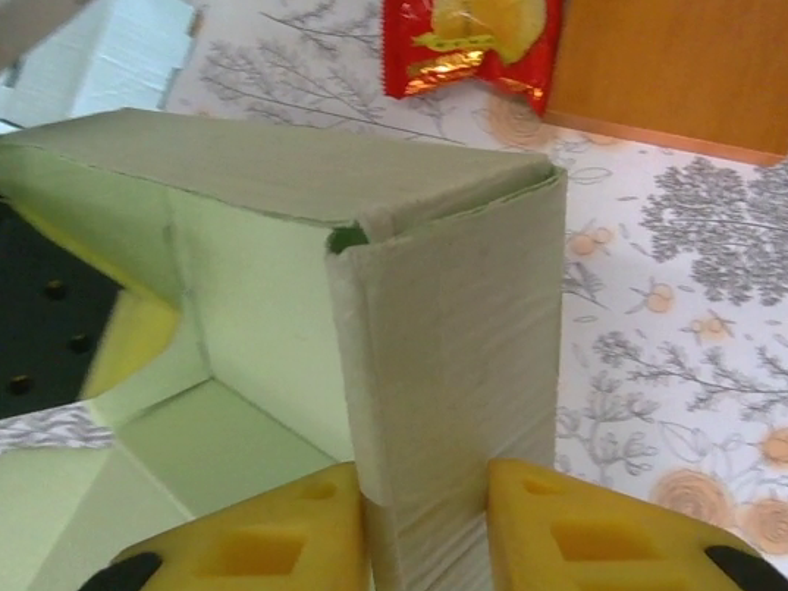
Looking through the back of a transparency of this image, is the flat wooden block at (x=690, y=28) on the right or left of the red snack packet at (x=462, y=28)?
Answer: Left.
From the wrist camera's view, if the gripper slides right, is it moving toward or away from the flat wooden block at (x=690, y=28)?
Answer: Toward.
